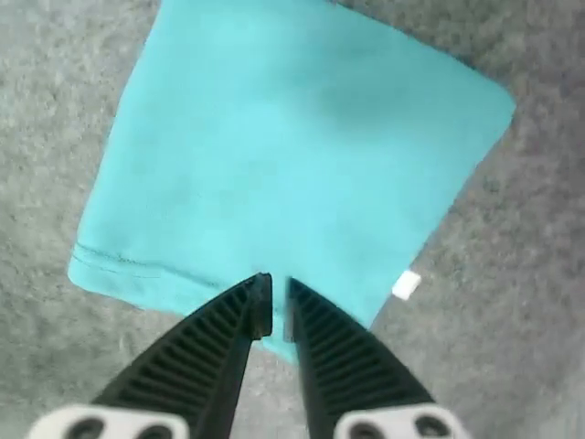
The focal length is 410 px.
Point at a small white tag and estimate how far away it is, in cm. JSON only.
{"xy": [406, 286], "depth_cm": 22.0}
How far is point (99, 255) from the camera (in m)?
0.23
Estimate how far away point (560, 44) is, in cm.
18.0
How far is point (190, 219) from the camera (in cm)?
21.7
